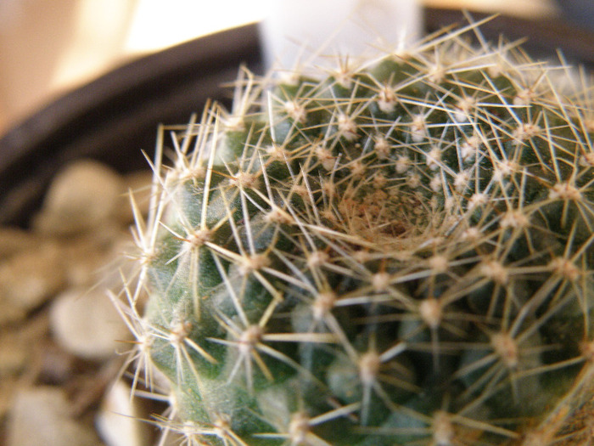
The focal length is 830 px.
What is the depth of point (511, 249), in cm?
5.5
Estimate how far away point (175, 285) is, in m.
0.06
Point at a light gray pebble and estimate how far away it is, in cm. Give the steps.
Location: (80, 199)
Edge pixels: (36, 231), (115, 172)
Apparent size = sqrt((115 - 36)**2 + (231 - 172)**2) = 99 px
True size ~ 1.1 cm
Distance from the camera = focal length * true size / apparent size = 830 * 1.1 / 99 = 9.2 cm
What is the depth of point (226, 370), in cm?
5.6
